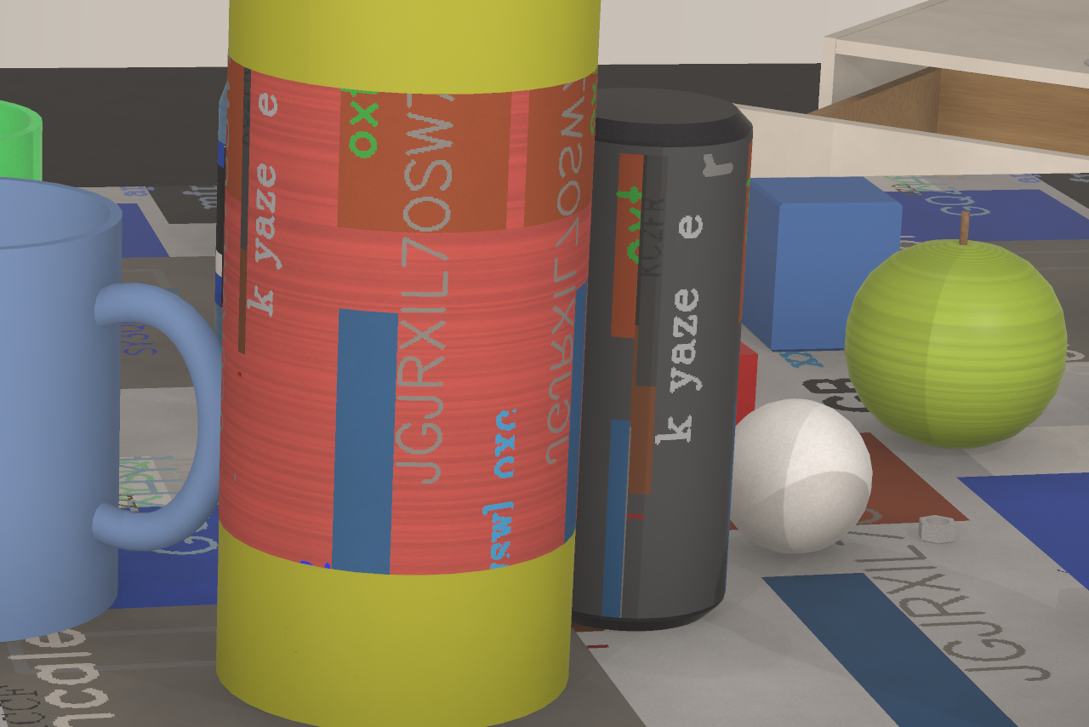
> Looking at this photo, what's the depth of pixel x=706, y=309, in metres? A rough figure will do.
about 0.92 m
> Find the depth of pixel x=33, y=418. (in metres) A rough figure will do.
about 0.90 m
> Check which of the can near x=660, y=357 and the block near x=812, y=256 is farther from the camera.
the block
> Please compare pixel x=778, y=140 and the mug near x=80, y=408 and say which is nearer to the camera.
the mug near x=80, y=408
